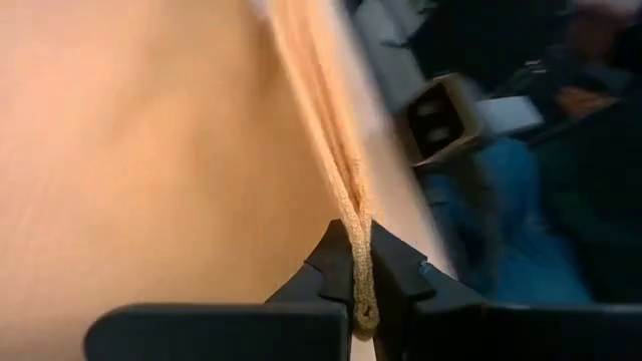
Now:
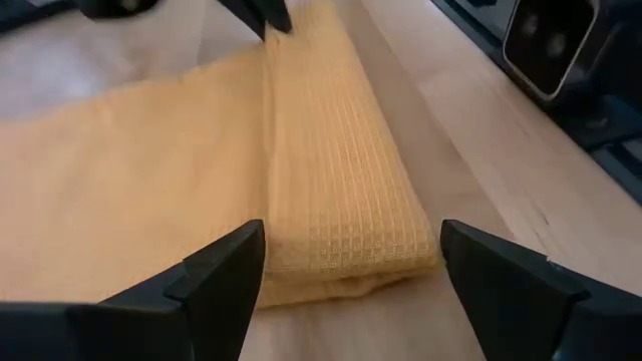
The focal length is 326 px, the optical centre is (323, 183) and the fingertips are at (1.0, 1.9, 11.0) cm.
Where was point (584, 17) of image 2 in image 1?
[459, 127]
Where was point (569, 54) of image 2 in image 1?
[441, 144]
